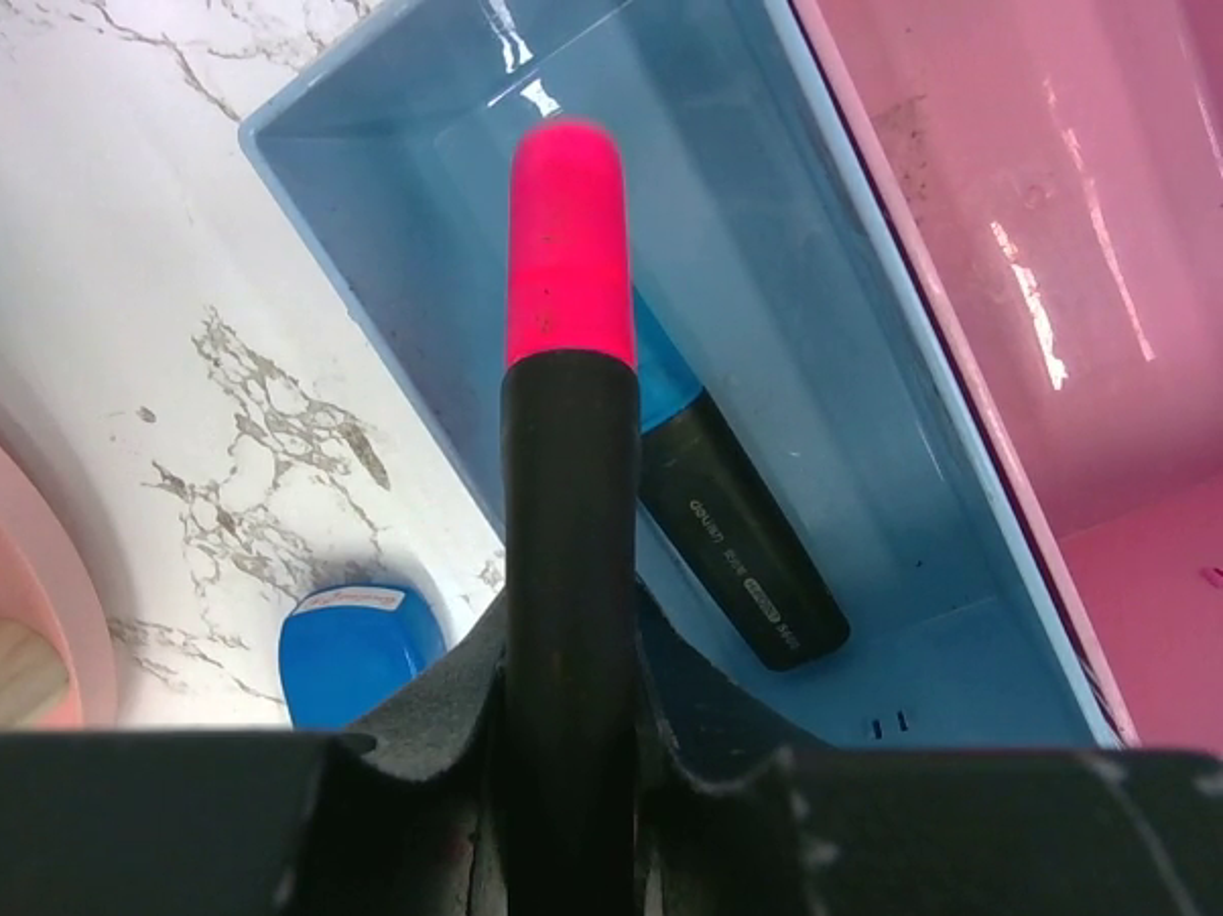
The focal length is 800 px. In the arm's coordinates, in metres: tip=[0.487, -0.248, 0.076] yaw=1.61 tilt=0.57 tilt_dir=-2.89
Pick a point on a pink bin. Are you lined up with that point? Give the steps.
Pink bin: pixel (1041, 141)
Going straight down, the gripper lands at: (608, 492)
Gap right in the image ≈ 0.089 m
Gap up in the image ≈ 0.081 m
Image right, in the arm's axes = (cos(yaw), sin(yaw)) = (cos(1.61), sin(1.61)) = (-0.039, 0.999)
Image up, in the arm's axes = (-sin(yaw), cos(yaw)) = (-0.999, -0.039)
Move = gap right × image right + gap up × image up = 0.089 × (-0.039, 0.999) + 0.081 × (-0.999, -0.039) = (-0.084, 0.086) m
Target = tip + move = (0.487, -0.248) + (-0.084, 0.086) = (0.403, -0.162) m
Length of the move = √((-0.084)² + 0.086²) = 0.120 m
Lined up (within 0.02 m)? 0.120 ≥ 0.02, so no
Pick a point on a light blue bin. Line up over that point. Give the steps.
Light blue bin: pixel (768, 269)
Going straight down, the gripper lands at: (608, 492)
Gap right in the image ≈ 0.036 m
Gap up in the image ≈ 0.055 m
Image right, in the arm's axes = (cos(yaw), sin(yaw)) = (cos(1.61), sin(1.61)) = (-0.039, 0.999)
Image up, in the arm's axes = (-sin(yaw), cos(yaw)) = (-0.999, -0.039)
Move = gap right × image right + gap up × image up = 0.036 × (-0.039, 0.999) + 0.055 × (-0.999, -0.039) = (-0.056, 0.034) m
Target = tip + move = (0.487, -0.248) + (-0.056, 0.034) = (0.431, -0.214) m
Length of the move = √((-0.056)² + 0.034²) = 0.066 m
Lined up already (within 0.02 m)? 0.066 ≥ 0.02, so no
